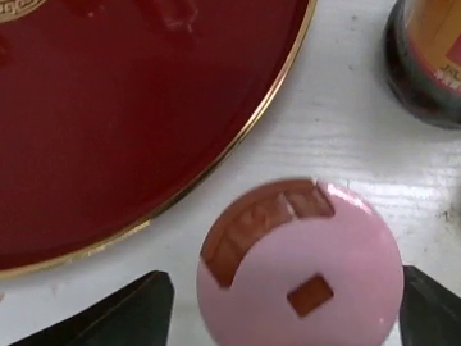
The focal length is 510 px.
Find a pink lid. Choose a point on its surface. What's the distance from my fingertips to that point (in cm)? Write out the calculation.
Where the fingertips would meet: at (282, 280), depth ≈ 14.9 cm
Pink lid: at (301, 267), depth ≈ 11.2 cm
Forward = object depth - fingertip depth = 11.2 - 14.9 = -3.7 cm
Right of the fingertips ≈ 0.5 cm
Down from the fingertips ≈ -0.8 cm
Straight-line distance = √(forward² + right² + down²) = √((-3.7)² + 0.5² + (-0.8)²) = 3.8 cm
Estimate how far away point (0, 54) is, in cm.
22.3
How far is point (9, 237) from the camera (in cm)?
21.4
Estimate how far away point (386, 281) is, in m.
0.11
